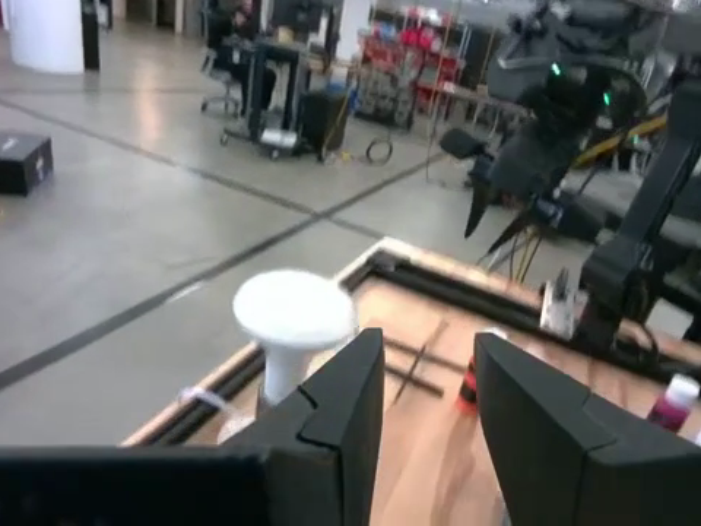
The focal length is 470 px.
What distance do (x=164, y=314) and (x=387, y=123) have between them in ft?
15.809

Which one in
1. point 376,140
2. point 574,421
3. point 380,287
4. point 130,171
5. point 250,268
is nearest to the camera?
point 574,421

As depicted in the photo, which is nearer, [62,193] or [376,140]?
[62,193]

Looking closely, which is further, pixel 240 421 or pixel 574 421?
pixel 240 421

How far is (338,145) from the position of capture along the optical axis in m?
4.913

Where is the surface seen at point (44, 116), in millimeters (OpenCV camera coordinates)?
(-2518, -1213, 4093)

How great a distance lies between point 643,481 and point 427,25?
6.051 m

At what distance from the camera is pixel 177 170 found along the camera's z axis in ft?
11.625

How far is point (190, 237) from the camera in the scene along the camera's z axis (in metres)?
2.647

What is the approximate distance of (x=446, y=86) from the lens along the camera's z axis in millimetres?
5733

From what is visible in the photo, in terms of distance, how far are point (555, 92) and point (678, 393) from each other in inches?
13.50

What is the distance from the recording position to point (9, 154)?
8.953ft

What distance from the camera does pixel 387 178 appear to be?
4417 millimetres

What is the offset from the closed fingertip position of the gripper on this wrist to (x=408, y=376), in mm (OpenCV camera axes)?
(52, 117, 461)

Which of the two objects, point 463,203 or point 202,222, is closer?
point 202,222

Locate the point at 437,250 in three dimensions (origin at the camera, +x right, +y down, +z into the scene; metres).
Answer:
(0.580, -0.082, 3.107)

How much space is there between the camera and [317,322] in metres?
0.343

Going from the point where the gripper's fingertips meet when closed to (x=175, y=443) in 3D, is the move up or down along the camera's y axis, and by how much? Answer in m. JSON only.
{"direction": "down", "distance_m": 0.141}

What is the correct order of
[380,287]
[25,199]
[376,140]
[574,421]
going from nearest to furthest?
1. [574,421]
2. [380,287]
3. [25,199]
4. [376,140]

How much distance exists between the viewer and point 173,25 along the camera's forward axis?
21.355ft

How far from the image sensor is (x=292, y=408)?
7.0 centimetres

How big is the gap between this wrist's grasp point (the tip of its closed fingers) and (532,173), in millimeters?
375

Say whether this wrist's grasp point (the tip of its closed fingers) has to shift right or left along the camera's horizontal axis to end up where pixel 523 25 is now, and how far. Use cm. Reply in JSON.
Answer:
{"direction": "right", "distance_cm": 13.1}

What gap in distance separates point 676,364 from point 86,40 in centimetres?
598.8

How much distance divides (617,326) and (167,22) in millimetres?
7228

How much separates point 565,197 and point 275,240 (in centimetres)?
243.8

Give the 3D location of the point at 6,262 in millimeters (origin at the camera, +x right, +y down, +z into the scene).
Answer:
(-1478, -2, 2143)
